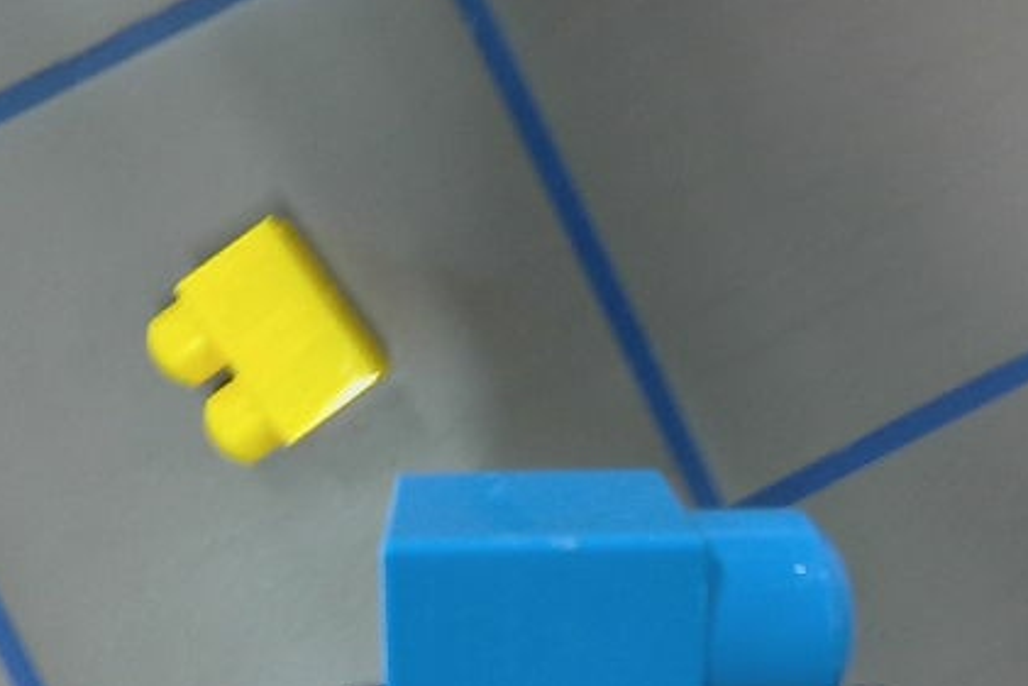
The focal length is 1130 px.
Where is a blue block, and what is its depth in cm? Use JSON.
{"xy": [577, 616], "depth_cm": 12.7}
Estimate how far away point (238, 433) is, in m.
0.363
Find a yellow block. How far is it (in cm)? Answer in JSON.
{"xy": [257, 316], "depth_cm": 36.3}
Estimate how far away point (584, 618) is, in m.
0.127
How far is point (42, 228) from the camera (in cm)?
38.8
